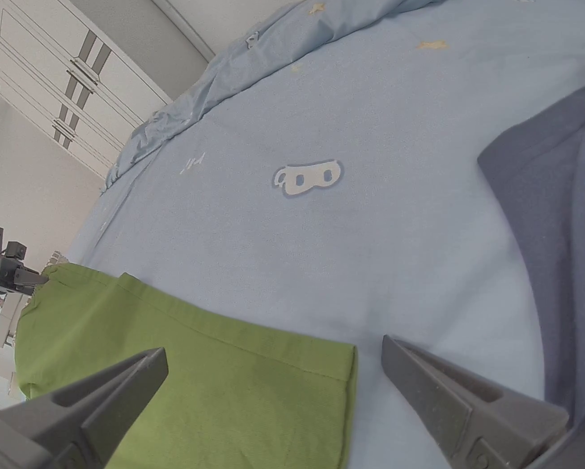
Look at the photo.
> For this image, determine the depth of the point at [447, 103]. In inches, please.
Seen from the camera, the point at [447, 103] lies at a depth of 5.1 in.
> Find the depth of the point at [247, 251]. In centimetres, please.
The point at [247, 251] appears at a camera distance of 15.1 cm.
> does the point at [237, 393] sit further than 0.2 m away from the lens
no
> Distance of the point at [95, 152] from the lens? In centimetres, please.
The point at [95, 152] has a depth from the camera of 151.4 cm.
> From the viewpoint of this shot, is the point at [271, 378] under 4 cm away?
no
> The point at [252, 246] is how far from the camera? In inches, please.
The point at [252, 246] is at a depth of 6.0 in.
